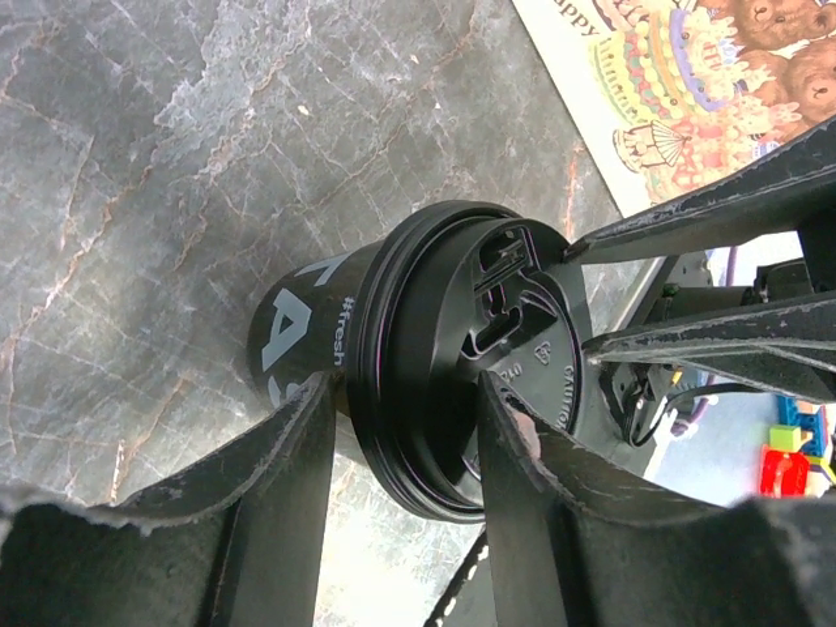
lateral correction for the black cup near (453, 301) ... right
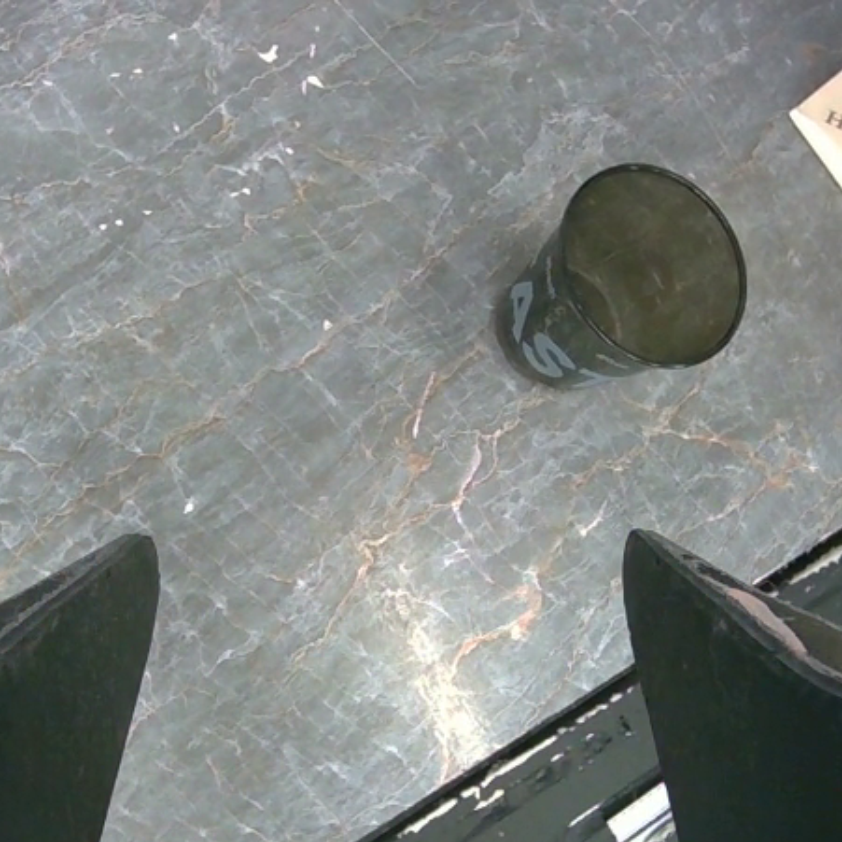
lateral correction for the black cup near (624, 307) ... right
